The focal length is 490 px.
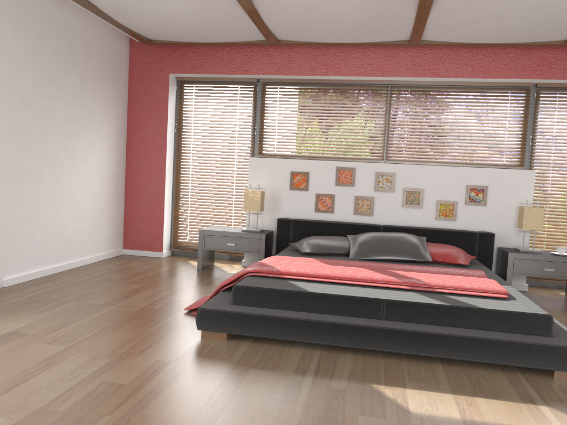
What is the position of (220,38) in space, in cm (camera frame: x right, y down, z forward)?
(-63, -174, 490)

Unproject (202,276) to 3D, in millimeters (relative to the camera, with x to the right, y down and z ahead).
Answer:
(-781, 621, 4728)

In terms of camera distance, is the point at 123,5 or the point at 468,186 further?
the point at 468,186

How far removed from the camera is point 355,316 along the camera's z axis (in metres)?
2.91

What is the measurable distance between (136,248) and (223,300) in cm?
294

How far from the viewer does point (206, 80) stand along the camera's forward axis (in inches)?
222

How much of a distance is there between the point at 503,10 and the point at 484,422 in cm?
302

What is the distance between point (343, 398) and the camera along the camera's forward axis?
7.31ft

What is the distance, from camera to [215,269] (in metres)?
5.16

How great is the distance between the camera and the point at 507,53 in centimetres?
490

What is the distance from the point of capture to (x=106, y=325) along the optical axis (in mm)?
3093

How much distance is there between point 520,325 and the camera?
2744mm

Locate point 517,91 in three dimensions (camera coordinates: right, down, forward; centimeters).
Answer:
(244, -126, 512)

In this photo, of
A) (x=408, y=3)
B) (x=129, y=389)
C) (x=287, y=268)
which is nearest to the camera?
(x=129, y=389)

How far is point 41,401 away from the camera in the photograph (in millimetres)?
2048

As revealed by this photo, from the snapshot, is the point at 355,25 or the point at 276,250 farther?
the point at 276,250

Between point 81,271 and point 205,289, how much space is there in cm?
132

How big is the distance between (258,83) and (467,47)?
2231 millimetres

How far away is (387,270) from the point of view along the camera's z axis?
358cm

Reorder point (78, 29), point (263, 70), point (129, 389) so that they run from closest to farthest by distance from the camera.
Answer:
point (129, 389) → point (78, 29) → point (263, 70)

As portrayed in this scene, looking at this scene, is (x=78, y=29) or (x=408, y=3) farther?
(x=78, y=29)

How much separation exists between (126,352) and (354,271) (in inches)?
62.7

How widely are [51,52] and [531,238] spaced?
501 centimetres
